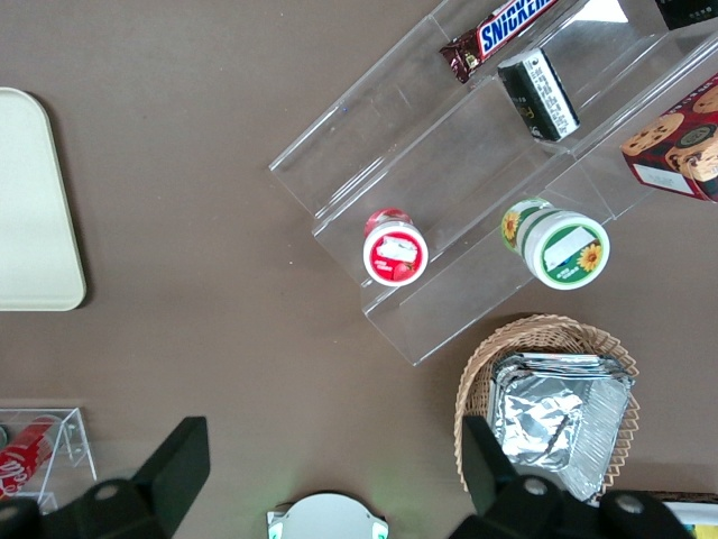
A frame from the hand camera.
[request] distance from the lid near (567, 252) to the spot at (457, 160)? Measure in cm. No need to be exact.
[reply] 19 centimeters
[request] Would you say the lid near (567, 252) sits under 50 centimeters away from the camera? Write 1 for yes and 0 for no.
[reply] 1
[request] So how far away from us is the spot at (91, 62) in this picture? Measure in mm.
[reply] 466 millimeters
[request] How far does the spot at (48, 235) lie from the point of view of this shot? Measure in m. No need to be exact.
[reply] 0.53 meters
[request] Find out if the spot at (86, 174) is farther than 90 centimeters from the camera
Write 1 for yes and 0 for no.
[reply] 0
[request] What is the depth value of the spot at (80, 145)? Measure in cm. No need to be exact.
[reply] 49 centimeters
